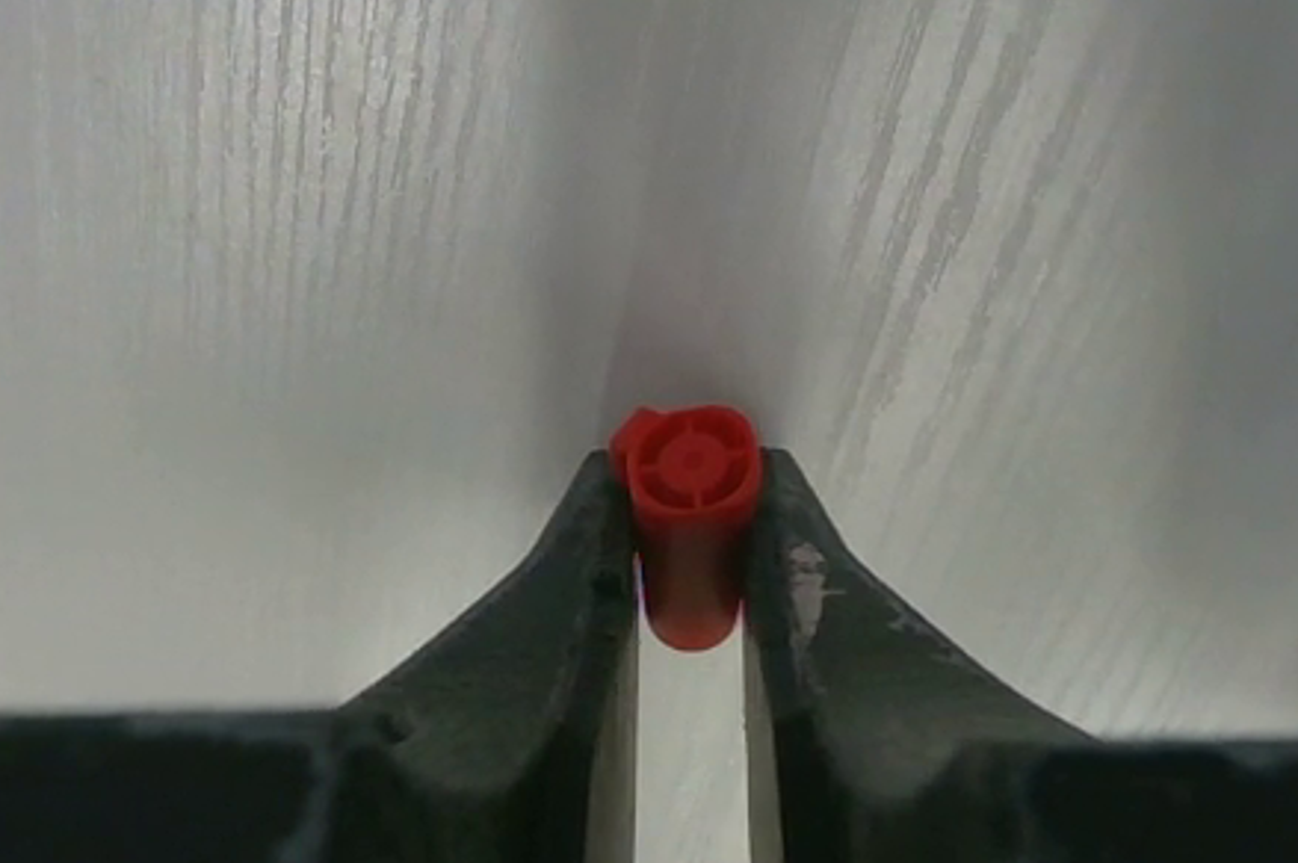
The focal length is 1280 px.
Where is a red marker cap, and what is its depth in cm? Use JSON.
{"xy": [687, 450], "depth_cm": 13.1}
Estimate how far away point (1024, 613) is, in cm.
16.5
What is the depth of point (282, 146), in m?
0.132
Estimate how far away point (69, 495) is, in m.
0.152
